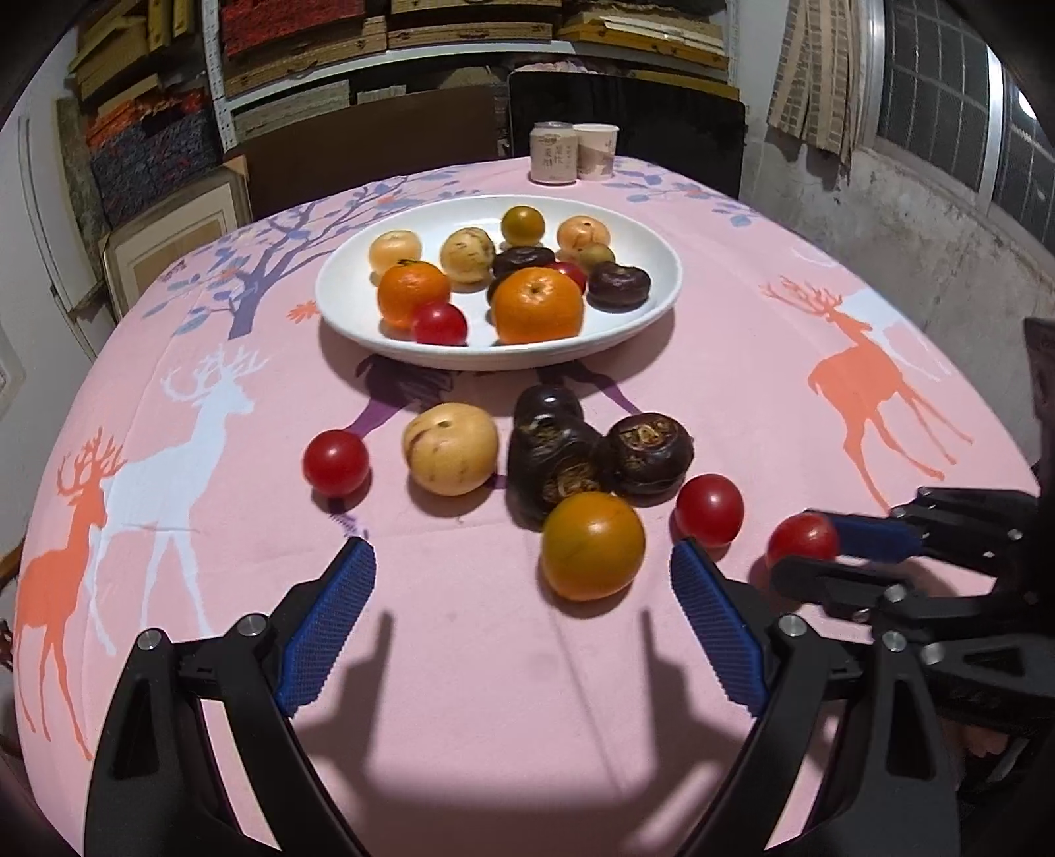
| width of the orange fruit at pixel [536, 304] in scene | 0.045 meters. |
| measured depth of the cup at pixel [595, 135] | 0.449 meters. |
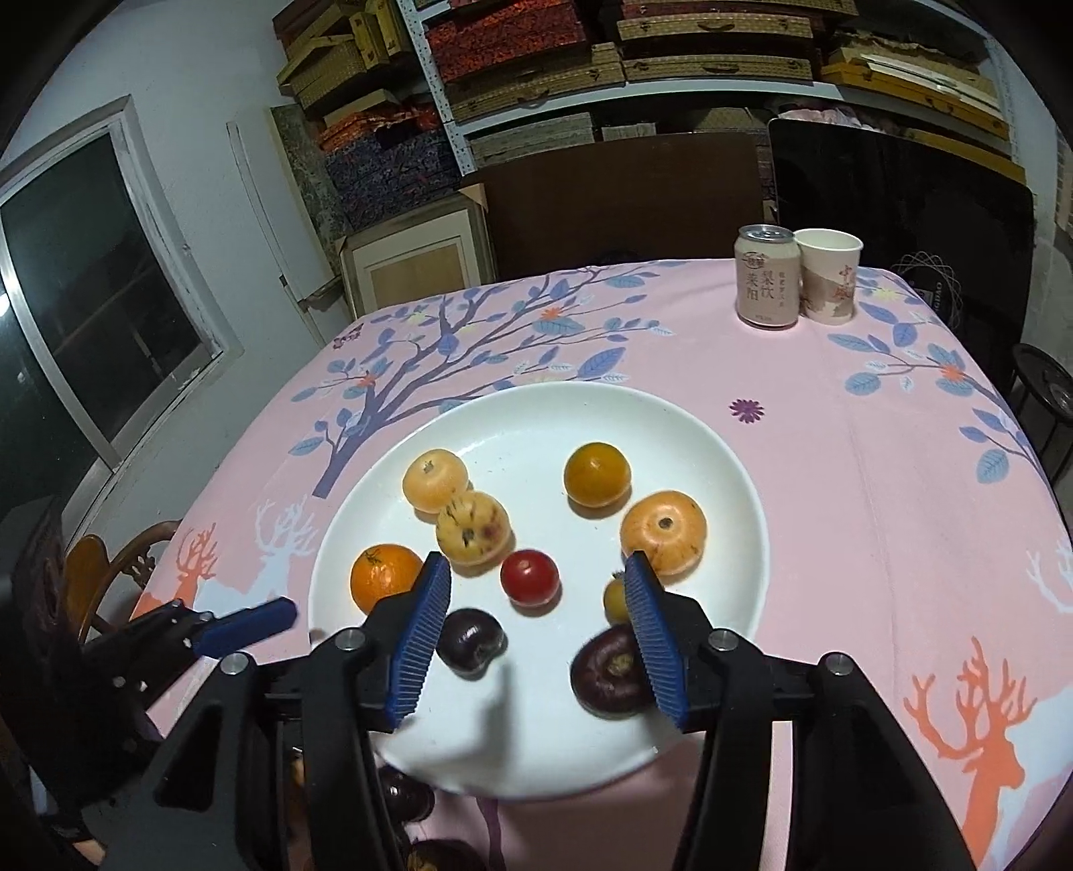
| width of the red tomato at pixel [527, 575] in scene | 0.028 meters. |
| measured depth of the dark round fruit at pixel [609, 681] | 0.152 meters. |
